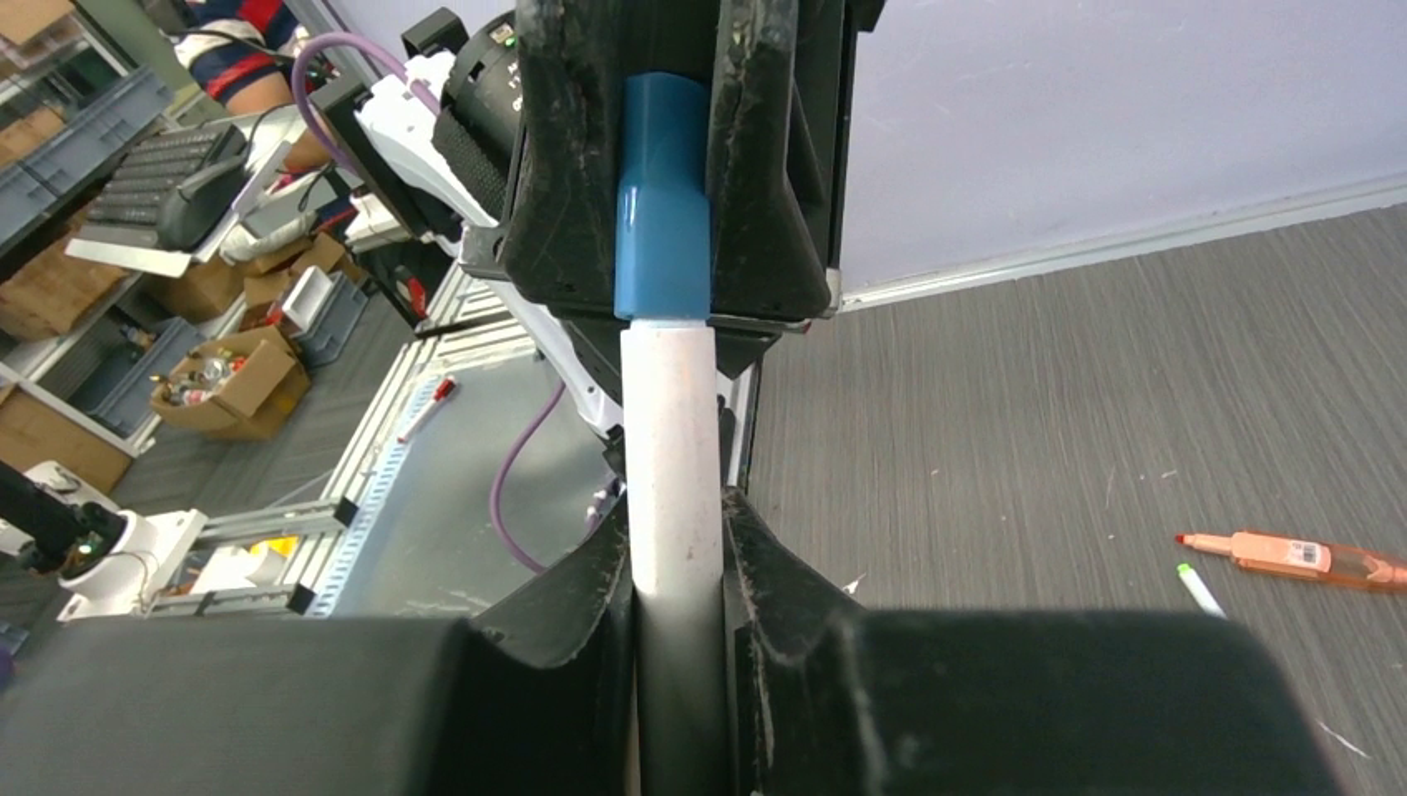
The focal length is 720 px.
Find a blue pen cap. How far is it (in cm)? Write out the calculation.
Position in the image: (662, 199)
Edges: (618, 195), (706, 196)
Size in the image = √((706 − 618)² + (196 − 195)²) = 88 px
True size ≈ 1.3 cm
Depth = focal length × true size / size in the image = 720 × 1.3 / 88 = 10.6 cm
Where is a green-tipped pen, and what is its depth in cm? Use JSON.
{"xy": [1198, 587], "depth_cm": 46.0}
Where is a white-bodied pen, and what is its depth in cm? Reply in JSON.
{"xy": [674, 435], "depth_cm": 9.3}
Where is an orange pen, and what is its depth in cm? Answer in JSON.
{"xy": [1295, 556], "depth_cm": 44.4}
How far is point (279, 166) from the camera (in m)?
0.670
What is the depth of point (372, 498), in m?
0.887
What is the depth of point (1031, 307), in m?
0.673
